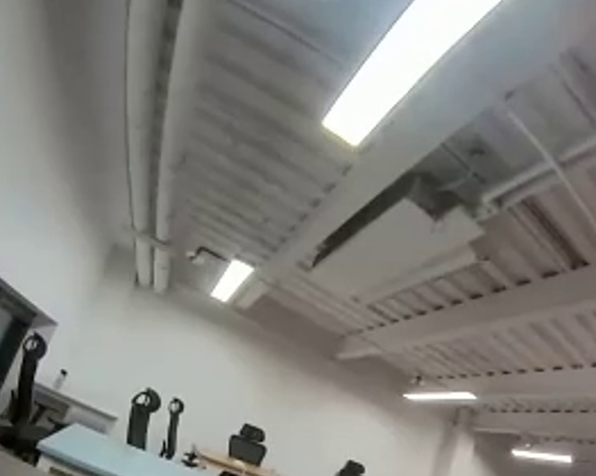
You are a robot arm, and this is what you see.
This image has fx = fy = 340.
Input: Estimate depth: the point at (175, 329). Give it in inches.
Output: 167.3 inches
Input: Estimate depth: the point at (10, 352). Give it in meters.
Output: 2.738 meters
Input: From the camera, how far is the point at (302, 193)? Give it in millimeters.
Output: 2859 millimeters
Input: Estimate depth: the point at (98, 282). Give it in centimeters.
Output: 404.9 centimeters
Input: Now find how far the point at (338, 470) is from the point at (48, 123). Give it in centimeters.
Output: 526.8 centimeters
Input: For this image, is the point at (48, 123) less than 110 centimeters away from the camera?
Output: No
